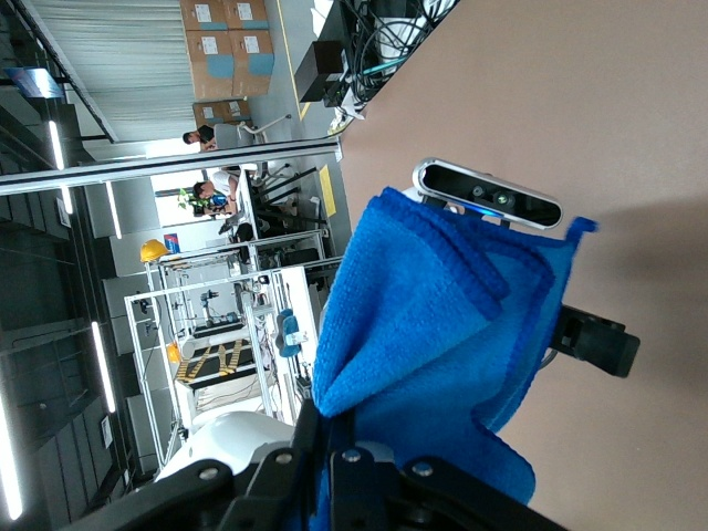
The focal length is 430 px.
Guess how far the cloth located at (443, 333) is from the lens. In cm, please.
14.6 centimeters.
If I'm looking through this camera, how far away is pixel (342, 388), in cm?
14.6 centimeters.
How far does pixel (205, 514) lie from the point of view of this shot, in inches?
4.1 inches.
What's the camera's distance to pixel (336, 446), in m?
0.127 meters.
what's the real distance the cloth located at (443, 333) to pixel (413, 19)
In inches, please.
30.4 inches.
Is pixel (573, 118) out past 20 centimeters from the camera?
Yes.
